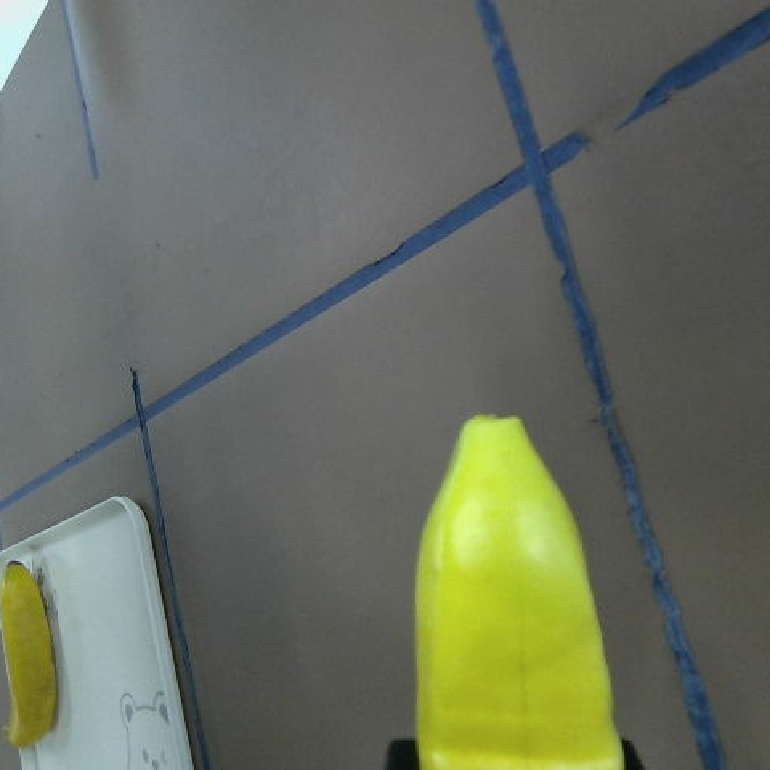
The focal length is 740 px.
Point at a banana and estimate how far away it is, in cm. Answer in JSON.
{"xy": [514, 690], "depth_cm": 12.8}
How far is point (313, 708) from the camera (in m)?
0.443
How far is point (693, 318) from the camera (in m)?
0.272
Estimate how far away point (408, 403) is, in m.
0.375
